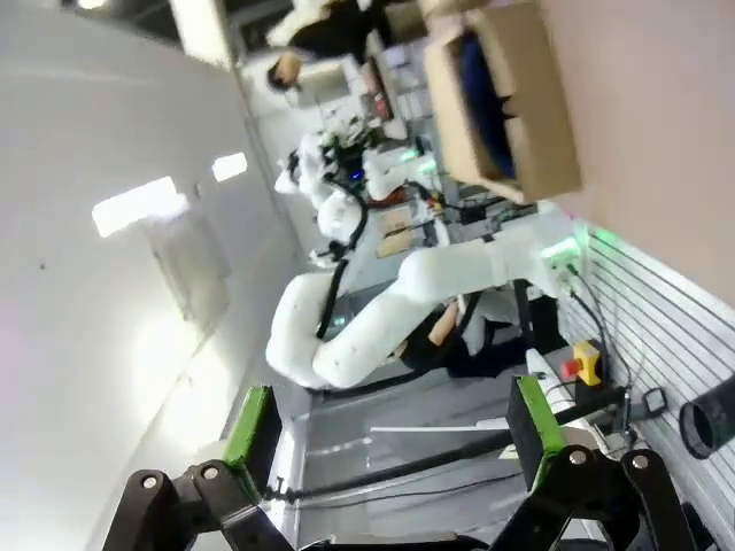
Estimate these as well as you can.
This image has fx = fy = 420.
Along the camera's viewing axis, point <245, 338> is 3.519m out.
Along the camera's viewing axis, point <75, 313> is 1.723m out.
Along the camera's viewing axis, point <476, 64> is 0.448m out.
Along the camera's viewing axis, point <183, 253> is 2.930m out.
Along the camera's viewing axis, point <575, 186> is 0.468m out.
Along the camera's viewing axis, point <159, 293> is 2.503m out.
